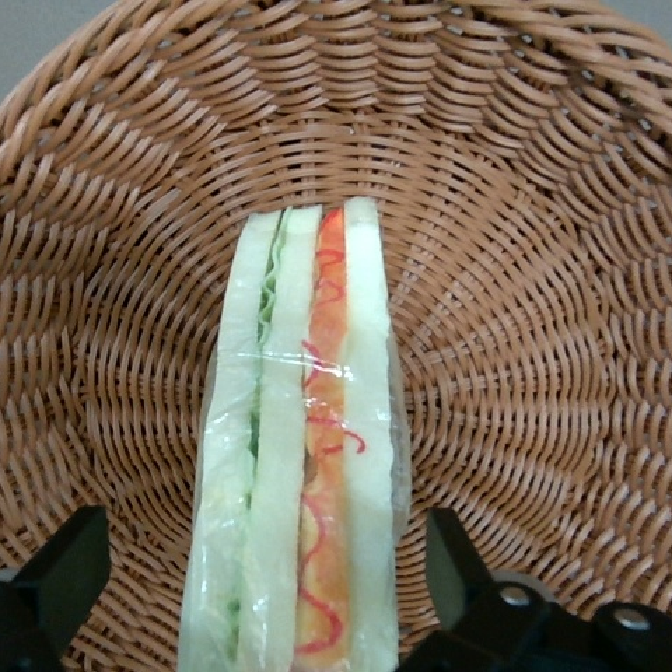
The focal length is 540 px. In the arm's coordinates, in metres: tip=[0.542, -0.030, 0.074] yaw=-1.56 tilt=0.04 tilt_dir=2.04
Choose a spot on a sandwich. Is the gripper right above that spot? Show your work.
Sandwich: at (301, 475)
Spot straight below the gripper: (271, 517)
Gap right in the picture ~ 0.010 m
Gap up in the picture ~ 0.024 m
Picture right, in the arm's axes = (cos(yaw), sin(yaw)) = (cos(-1.56), sin(-1.56)) = (0.011, -1.000)
Picture up, in the arm's axes = (-sin(yaw), cos(yaw)) = (1.000, 0.011)
Move = gap right * picture right + gap up * picture up = 0.010 * (0.011, -1.000) + 0.024 * (1.000, 0.011) = (0.024, -0.010) m
Goal = tip + move = (0.542, -0.030) + (0.024, -0.010) = (0.566, -0.040) m
Distance to move = sqrt(0.024**2 + (-0.010)**2) = 0.026 m
Lined up (within 0.02 m)? 0.026 >= 0.02, so no
